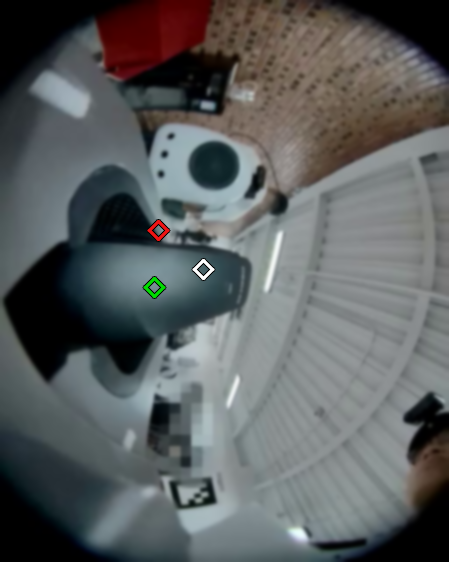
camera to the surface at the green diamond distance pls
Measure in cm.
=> 7
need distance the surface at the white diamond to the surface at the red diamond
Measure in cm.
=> 4
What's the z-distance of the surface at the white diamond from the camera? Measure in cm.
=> 8
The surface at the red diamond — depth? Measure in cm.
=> 7
